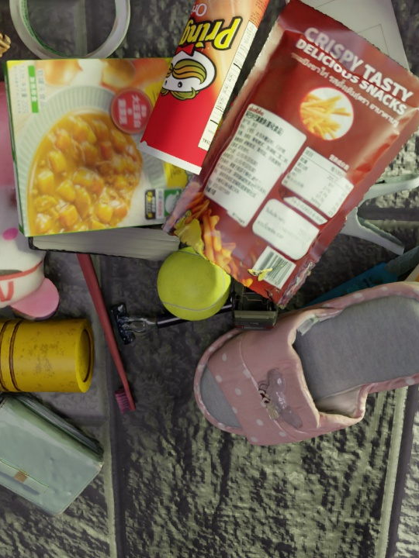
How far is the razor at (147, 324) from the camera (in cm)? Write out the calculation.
Edge pixels: (117, 334), (232, 297)
Real span parallel to the image plane ≈ 11.3 cm
Span in the image = √((232 − 117)² + (334 − 297)²) = 121 px
Focal length ≈ 710 px
Depth = focal length × real span ÷ span in the image = 710 × 11.3 ÷ 121 = 66.3 cm
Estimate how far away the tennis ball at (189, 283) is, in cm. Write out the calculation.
Edge pixels: (160, 267), (221, 308)
Real span parallel to the image plane ≈ 6.5 cm
Span in the image = √((221 − 160)² + (308 − 267)²) = 73 px
Depth = focal length × real span ÷ span in the image = 710 × 6.5 ÷ 73 = 63.2 cm
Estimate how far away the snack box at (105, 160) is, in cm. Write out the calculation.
Edge pixels: (15, 175), (188, 175)
Real span parallel to the image plane ≈ 13.7 cm
Span in the image = 188 − 15 = 173 px
Depth = focal length × real span ÷ span in the image = 710 × 13.7 ÷ 173 = 56.2 cm
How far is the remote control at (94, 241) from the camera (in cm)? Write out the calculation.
Edge pixels: (29, 243), (179, 243)
Real span parallel to the image plane ≈ 12.9 cm
Span in the image = 179 − 29 = 150 px
Depth = focal length × real span ÷ span in the image = 710 × 12.9 ÷ 150 = 61.1 cm
